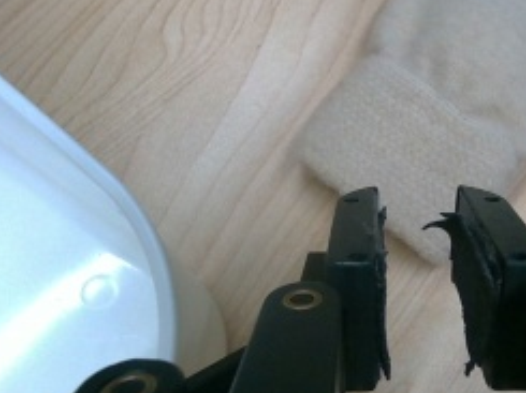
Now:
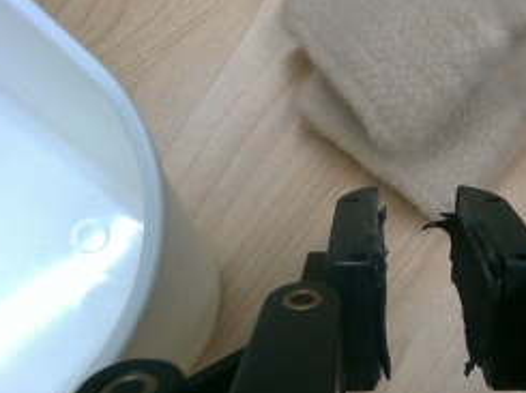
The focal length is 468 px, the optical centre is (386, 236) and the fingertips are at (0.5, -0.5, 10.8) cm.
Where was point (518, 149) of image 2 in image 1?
[513, 187]
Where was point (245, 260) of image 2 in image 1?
[250, 309]
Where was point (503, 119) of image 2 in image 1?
[498, 164]
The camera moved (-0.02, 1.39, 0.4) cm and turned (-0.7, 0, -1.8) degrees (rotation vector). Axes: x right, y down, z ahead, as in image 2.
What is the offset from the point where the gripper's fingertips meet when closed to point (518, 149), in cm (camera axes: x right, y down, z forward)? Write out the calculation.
Match in image 1: (513, 187)
Lens distortion: small
Without the rotation = (513, 187) rotated by (0.7, 0, 1.8) degrees = (515, 185)
Shift in y = 185 − 149 = 36 px
Pixels from centre = 185 − 236 = -51 px
Depth = (focal length × move down − pixels from centre × move ahead) ÷ shift = (468 × 1.39 − (-51) × 0.4) ÷ 36 = (650.52 − (-20.4)) ÷ 36 = 670.92 ÷ 36 = 18.6 cm
Right of the camera = (x − centre x) × depth ÷ focal length = (518 − 386) × 18.6 ÷ 468 = 5.2 cm
Down from the camera = (y − centre y) × depth ÷ focal length = (149 − 236) × 18.6 ÷ 468 = -3.5 cm
Offset = (right, down, depth) − fingertips = (5.2, -3.5, 18.6) − (0.5, -0.5, 10.8) = (4.7, -3.0, 7.8) cm
Between the fingers? no
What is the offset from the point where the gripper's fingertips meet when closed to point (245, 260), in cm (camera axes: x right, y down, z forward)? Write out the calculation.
Match in image 1: (250, 309)
Lens distortion: small
Without the rotation = (250, 309) rotated by (0.7, 0, 1.8) degrees = (248, 299)
Shift in y = 299 − 260 = 39 px
Pixels from centre = 299 − 236 = 63 px
Depth = (focal length × move down − pixels from centre × move ahead) ÷ shift = (468 × 1.39 − 63 × 0.4) ÷ 39 = (650.52 − 25.2) ÷ 39 = 625.32 ÷ 39 = 16.0 cm
Right of the camera = (x − centre x) × depth ÷ focal length = (245 − 386) × 16.0 ÷ 468 = -4.8 cm
Down from the camera = (y − centre y) × depth ÷ focal length = (260 − 236) × 16.0 ÷ 468 = 0.8 cm
Offset = (right, down, depth) − fingertips = (-4.8, 0.8, 16.0) − (0.5, -0.5, 10.8) = (-5.3, 1.3, 5.2) cm
Between the fingers? no
